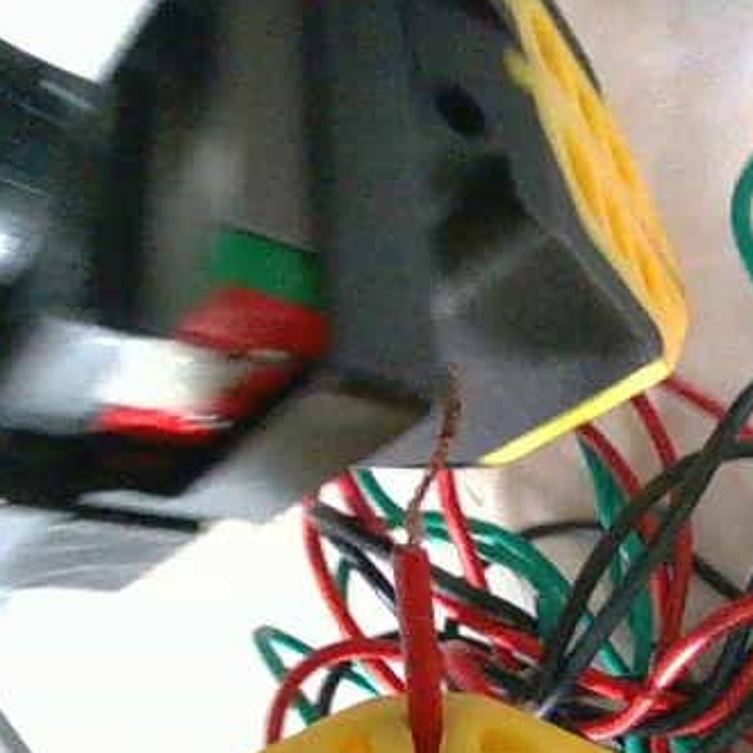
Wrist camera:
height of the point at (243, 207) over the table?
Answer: Its height is 13.6 centimetres.
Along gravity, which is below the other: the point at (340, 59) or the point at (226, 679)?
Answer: The point at (226, 679) is lower.
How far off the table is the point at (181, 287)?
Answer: Its height is 13.8 centimetres.
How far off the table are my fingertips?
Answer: The tips are 9.5 centimetres up.
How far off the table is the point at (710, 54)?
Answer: It's 0.0 centimetres up.
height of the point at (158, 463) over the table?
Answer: Its height is 12.6 centimetres.
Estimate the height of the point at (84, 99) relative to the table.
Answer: Its height is 13.4 centimetres.
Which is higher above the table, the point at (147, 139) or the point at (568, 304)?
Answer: The point at (147, 139) is higher.
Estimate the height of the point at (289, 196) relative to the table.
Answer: It's 13.2 centimetres up.
